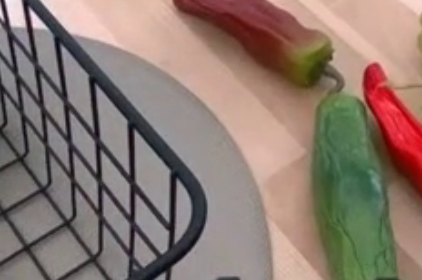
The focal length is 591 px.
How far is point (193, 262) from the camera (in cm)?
32.2
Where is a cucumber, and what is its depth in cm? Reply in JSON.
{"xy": [354, 219], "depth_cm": 30.2}
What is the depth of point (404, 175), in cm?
34.5
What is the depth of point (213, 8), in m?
0.396
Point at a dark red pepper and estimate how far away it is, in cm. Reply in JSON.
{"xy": [252, 27], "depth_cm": 38.1}
